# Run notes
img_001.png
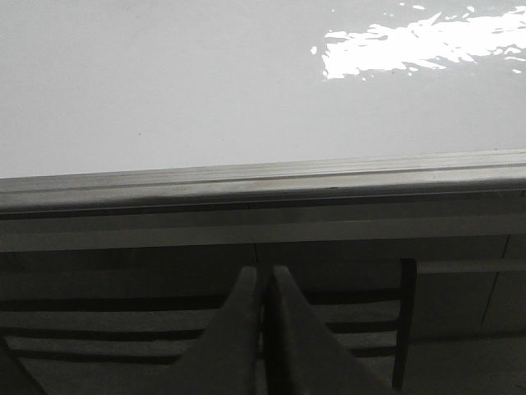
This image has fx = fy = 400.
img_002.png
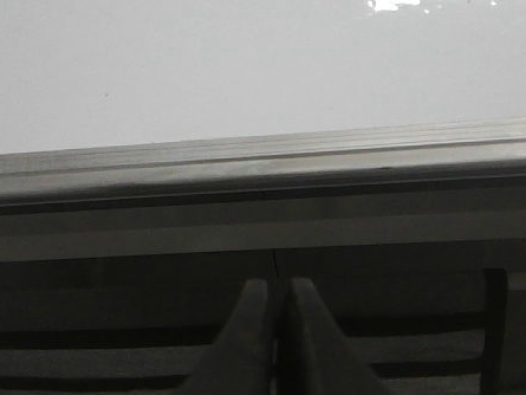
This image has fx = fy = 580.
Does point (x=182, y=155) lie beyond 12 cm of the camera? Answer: Yes.
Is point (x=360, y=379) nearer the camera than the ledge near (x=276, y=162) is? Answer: Yes.
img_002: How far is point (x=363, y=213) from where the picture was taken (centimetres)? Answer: Roughly 25 cm.
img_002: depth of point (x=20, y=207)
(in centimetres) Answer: Roughly 26 cm.
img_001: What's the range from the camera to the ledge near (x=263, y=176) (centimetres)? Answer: Roughly 24 cm.
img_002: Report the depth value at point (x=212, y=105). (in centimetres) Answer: Roughly 25 cm.
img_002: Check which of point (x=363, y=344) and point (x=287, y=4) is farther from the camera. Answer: Point (x=363, y=344).
